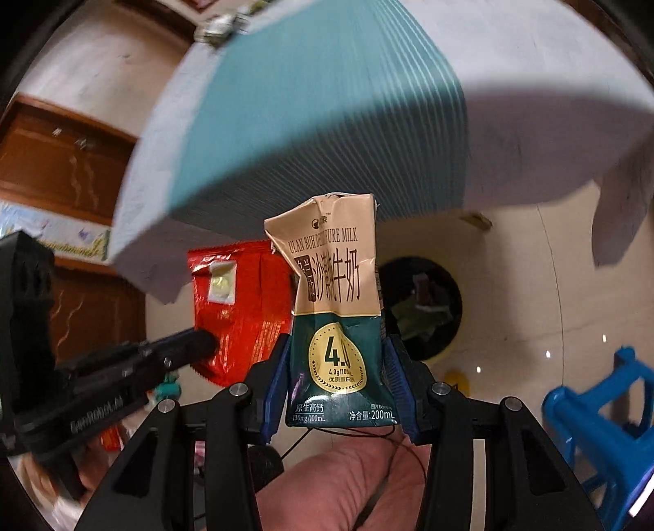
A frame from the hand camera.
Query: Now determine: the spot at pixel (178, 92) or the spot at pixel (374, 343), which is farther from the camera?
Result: The spot at pixel (178, 92).
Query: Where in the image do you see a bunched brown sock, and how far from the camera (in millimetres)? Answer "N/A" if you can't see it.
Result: N/A
